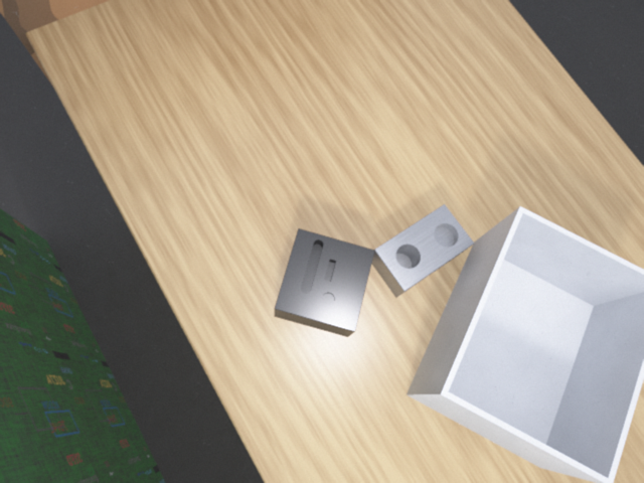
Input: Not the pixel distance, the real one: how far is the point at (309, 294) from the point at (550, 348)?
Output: About 29.8 centimetres
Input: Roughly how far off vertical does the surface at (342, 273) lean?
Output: About 90°
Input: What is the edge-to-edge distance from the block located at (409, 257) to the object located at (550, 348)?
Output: About 0.8 centimetres
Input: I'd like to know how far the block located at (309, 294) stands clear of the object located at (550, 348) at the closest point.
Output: About 8.7 centimetres
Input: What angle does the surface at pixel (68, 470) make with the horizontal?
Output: About 90°
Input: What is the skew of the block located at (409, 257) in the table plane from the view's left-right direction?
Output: About 34°
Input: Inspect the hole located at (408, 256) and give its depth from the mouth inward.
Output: About 3.9 centimetres
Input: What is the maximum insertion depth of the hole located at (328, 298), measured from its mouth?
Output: About 0.3 centimetres
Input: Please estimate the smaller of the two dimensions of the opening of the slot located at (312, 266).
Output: About 1.1 centimetres
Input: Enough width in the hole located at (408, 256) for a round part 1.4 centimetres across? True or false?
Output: True
